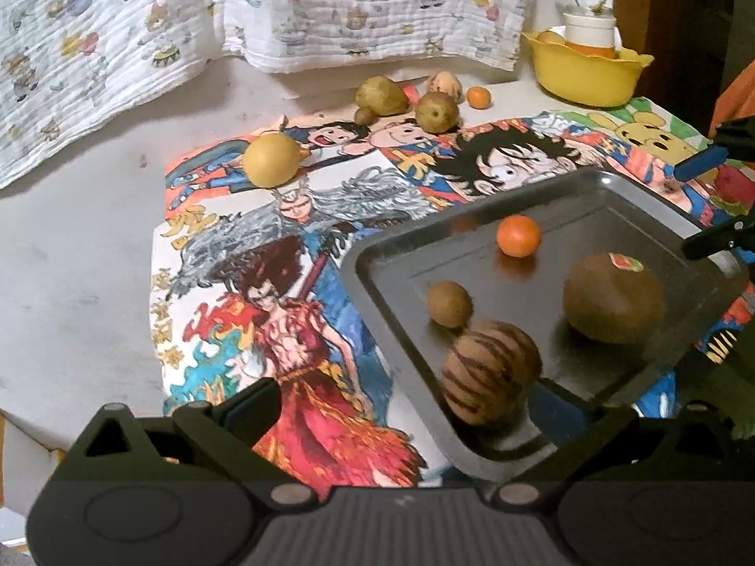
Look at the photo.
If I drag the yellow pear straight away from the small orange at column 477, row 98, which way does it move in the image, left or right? left
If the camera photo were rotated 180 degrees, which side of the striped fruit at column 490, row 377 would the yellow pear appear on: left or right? right
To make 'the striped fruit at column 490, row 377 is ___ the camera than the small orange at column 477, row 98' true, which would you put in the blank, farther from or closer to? closer to
